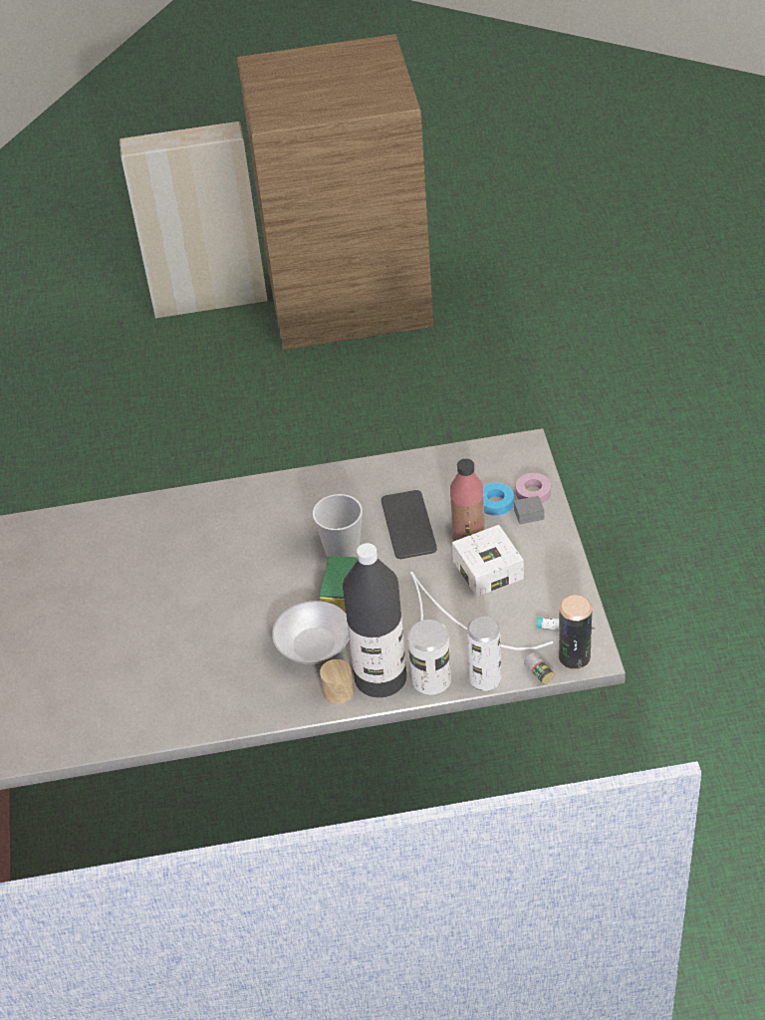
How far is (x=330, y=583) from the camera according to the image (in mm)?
2872

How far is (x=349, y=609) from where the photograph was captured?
8.562 feet

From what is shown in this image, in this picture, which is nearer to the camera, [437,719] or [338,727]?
[338,727]

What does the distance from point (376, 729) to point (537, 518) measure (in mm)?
821

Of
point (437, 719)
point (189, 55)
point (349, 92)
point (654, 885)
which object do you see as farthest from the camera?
point (189, 55)

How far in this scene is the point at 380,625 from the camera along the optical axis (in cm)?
261.2

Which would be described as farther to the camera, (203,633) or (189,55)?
(189,55)

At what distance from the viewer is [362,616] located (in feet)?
8.525

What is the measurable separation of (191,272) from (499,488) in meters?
1.784

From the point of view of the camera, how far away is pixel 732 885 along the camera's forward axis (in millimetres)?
3285

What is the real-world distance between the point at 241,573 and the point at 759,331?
2019 millimetres

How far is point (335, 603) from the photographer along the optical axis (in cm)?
286.4

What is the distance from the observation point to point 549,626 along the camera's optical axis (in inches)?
110.53

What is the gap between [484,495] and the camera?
9.918 feet

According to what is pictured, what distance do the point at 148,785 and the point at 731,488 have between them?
1565 mm

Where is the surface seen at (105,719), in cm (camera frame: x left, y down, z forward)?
(45.8, 34.6, 275.1)

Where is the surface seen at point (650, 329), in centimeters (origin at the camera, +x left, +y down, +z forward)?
(-71.9, -48.4, 446.3)
